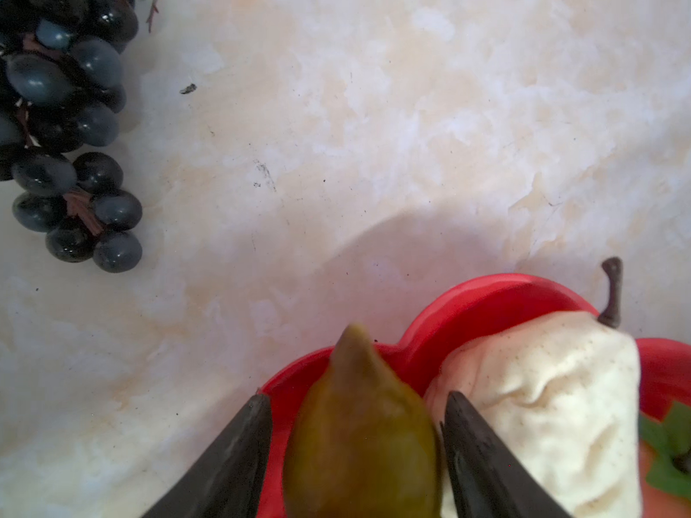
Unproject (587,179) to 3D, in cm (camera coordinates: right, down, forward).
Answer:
(14.3, -4.4, 16.6)

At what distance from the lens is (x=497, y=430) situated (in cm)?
9.6

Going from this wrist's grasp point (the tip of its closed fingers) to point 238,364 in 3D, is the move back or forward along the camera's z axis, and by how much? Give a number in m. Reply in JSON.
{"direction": "forward", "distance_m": 0.053}

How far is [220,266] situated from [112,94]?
0.086 meters

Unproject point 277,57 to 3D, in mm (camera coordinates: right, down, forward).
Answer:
(-37, -102, 153)

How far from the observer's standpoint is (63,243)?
131 millimetres

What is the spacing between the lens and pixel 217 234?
0.493 feet

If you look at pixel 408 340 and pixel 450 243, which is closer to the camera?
pixel 408 340

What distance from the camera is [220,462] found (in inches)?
2.70

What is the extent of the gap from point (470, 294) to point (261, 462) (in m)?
0.088

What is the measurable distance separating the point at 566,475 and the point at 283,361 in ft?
0.388

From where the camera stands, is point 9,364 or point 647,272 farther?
point 647,272

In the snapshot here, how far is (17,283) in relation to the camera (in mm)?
143

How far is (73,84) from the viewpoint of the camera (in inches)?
4.49

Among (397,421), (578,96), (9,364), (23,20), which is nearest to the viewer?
(397,421)

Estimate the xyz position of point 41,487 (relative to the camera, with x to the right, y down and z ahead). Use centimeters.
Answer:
(-14.3, 10.0, 14.3)

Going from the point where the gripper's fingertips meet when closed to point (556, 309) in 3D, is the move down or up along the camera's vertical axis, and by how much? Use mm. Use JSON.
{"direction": "up", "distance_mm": 29}

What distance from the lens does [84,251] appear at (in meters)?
0.134

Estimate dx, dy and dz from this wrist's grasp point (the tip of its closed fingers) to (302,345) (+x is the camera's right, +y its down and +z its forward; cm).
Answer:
(-2.5, -0.5, 5.6)

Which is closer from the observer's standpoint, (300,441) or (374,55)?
(300,441)

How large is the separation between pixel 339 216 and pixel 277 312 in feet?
0.187

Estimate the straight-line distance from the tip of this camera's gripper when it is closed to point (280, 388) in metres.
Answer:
0.026

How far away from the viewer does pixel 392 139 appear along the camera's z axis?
0.158m

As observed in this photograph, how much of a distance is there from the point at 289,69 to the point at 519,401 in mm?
175

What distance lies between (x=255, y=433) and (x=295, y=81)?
0.153 meters

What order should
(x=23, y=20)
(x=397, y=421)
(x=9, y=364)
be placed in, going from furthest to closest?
(x=9, y=364)
(x=23, y=20)
(x=397, y=421)

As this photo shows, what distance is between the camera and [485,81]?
16.2 centimetres
